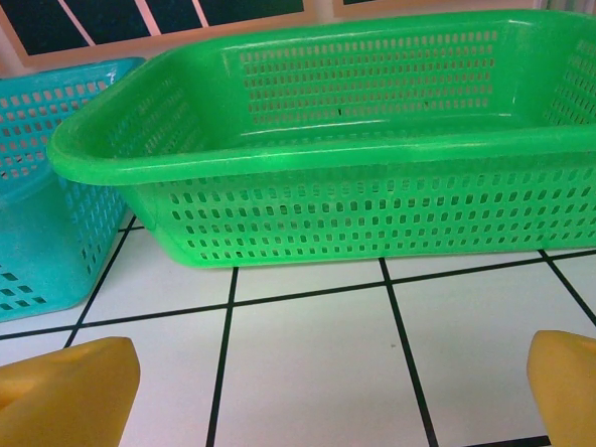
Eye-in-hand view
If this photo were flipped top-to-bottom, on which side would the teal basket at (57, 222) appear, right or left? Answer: left
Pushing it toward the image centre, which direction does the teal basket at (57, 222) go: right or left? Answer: right
